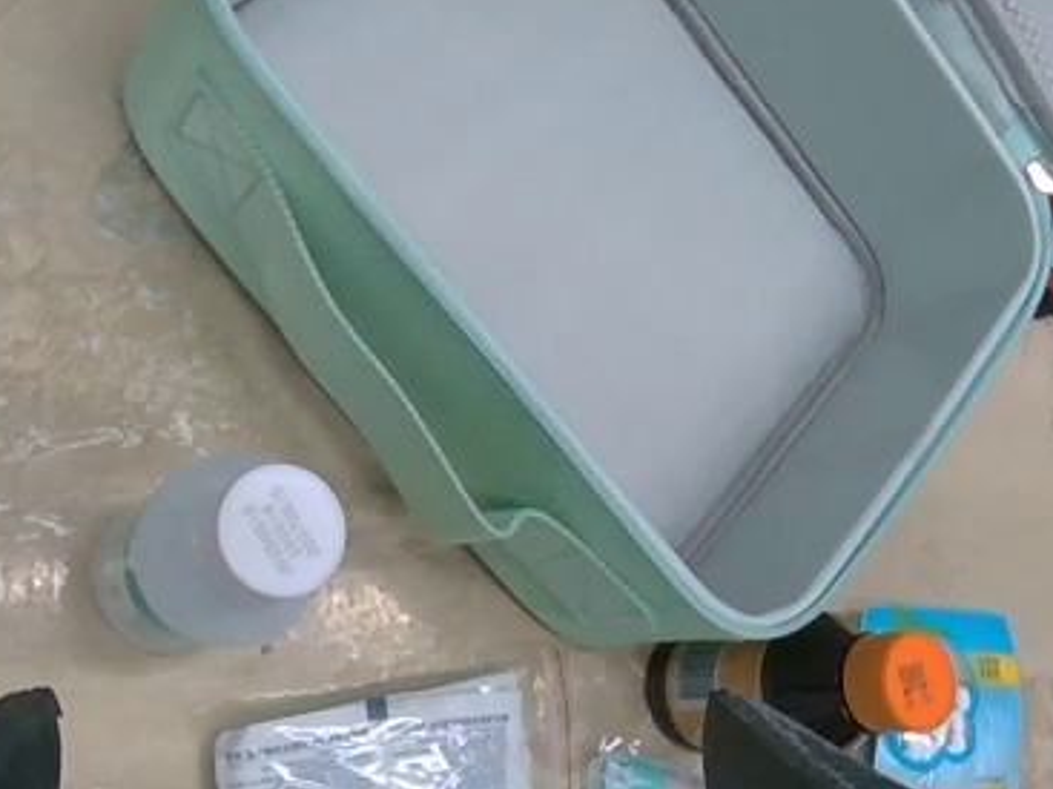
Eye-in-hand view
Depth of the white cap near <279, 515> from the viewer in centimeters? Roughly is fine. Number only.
23
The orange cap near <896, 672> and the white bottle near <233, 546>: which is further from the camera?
orange cap
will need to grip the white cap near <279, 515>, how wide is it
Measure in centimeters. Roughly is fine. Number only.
3
